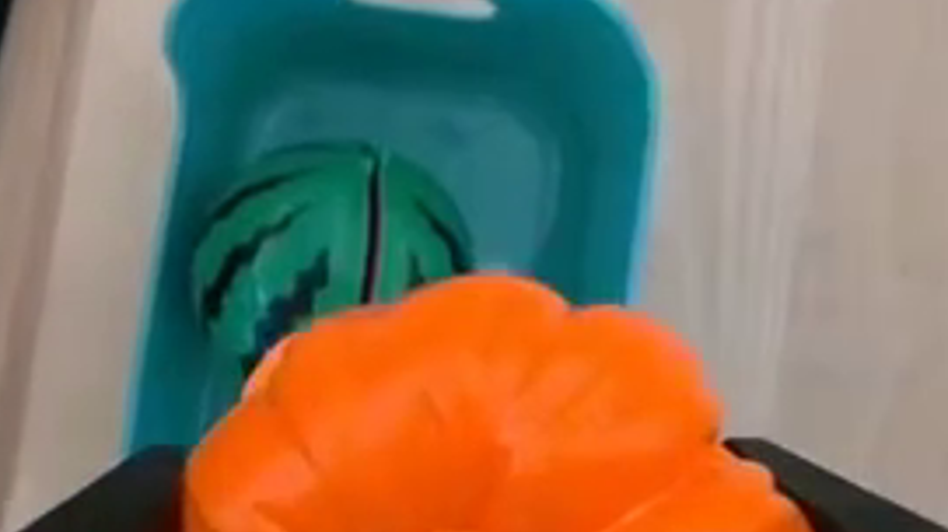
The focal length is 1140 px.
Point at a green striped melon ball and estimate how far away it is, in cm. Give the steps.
Pixel: (334, 232)
Edges: (193, 291), (435, 182)
Size in the image = sqrt((435 - 193)**2 + (291 - 182)**2) = 265 px
Real size ~ 5.5 cm
Distance = focal length * real size / size in the image = 1140 * 5.5 / 265 = 23.7 cm
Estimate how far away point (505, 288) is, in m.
0.089
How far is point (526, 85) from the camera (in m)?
0.270
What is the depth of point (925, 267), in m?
0.272
